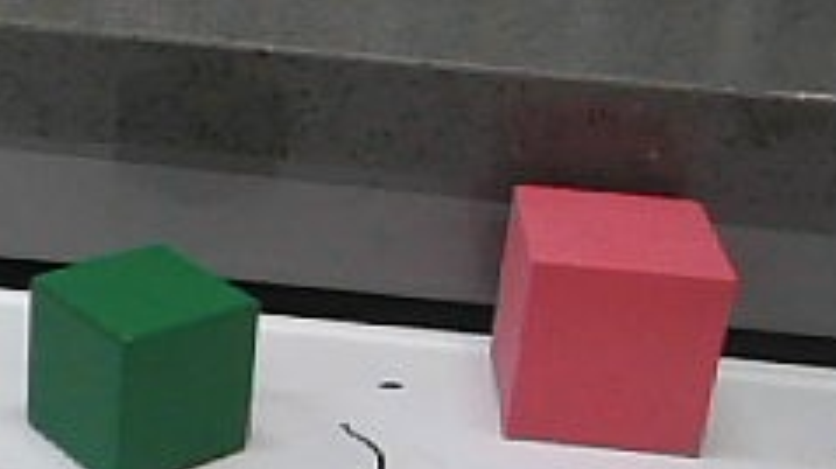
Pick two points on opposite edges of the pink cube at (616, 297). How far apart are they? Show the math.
Actual size ≈ 7.7 cm
Edge pixels: (601, 442), (627, 199)
Size in pixels = √((627 - 601)² + (442 - 199)²) = 244 px
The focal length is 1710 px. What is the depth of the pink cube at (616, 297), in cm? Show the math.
Distance from the camera = focal length × actual size / size in pixels = 1710 × 7.7 / 244 = 54.0 cm
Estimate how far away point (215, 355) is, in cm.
48.0
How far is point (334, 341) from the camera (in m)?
0.571
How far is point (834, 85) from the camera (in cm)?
55.8
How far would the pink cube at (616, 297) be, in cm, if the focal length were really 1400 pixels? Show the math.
Distance from the camera = focal length × actual size / size in pixels = 1400 × 7.7 / 244 = 44.2 cm
